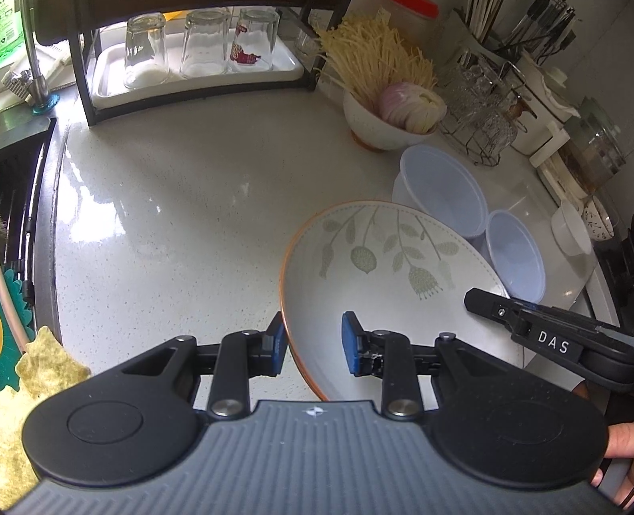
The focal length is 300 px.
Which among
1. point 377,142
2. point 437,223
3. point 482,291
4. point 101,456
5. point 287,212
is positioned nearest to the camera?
point 101,456

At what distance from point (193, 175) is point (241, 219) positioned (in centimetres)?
6.5

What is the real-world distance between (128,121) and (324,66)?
248mm

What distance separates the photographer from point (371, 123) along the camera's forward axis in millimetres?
276

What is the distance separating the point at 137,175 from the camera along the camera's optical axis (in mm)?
233

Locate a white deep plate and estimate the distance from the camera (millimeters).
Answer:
(377, 286), 208 millimeters

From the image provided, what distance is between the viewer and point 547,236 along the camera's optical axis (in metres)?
0.420

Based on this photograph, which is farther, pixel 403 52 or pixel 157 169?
pixel 403 52

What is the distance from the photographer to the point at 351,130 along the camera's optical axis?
0.347 m

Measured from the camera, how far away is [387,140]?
29.3 cm

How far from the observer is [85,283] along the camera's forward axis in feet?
0.601

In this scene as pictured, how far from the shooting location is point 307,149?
0.308 metres

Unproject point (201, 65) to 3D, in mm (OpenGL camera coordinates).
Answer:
(-150, 247, -307)

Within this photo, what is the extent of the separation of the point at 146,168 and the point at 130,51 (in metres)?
0.173

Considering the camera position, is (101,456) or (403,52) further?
(403,52)

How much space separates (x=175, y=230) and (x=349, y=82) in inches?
8.65

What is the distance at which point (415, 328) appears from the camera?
0.201 metres

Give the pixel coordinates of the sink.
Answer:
(21,197)

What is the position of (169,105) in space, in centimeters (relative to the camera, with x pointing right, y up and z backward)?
(-16.7, 17.0, -27.7)
